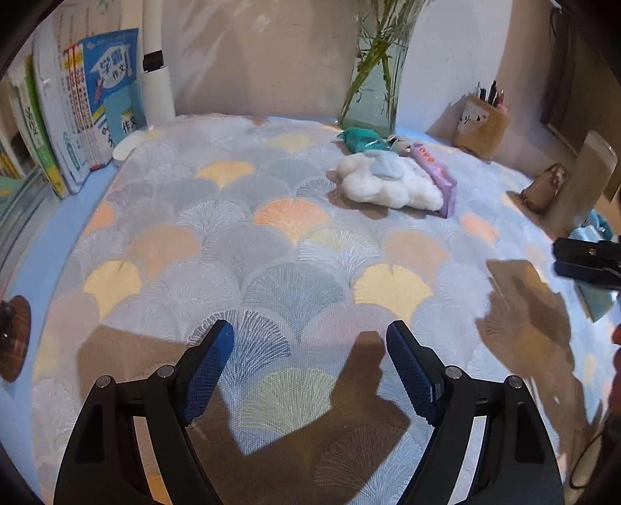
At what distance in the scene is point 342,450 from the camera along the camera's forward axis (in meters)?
0.082

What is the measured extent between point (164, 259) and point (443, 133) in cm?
51.4

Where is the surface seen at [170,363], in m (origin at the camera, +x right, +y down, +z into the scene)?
(-0.070, 0.054, 0.099)

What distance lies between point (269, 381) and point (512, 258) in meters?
0.243

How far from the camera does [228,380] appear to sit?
0.325 ft

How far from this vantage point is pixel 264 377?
10.3 cm

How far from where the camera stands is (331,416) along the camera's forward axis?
0.093 metres

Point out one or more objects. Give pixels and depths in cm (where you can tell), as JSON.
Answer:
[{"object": "patterned mat", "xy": [271, 248], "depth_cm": 15.2}, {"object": "purple tissue pack", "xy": [436, 177], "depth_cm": 17.9}, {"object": "white lamp post", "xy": [156, 78]}, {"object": "pen holder", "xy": [481, 124], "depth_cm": 28.6}, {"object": "brown figurine", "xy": [543, 186]}, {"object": "white plush toy", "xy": [388, 182], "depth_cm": 16.9}]

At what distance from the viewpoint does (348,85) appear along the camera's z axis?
0.312 metres

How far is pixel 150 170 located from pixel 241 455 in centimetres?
25.5

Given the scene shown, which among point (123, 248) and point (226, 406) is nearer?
point (226, 406)

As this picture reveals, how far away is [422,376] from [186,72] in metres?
0.464

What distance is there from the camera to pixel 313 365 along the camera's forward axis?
10.9 centimetres

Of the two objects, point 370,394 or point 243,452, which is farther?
point 370,394

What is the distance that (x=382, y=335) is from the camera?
0.399 ft

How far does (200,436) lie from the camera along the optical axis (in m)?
0.079

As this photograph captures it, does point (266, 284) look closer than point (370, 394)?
No

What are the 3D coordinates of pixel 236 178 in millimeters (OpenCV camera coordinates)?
(-64, -73, 200)
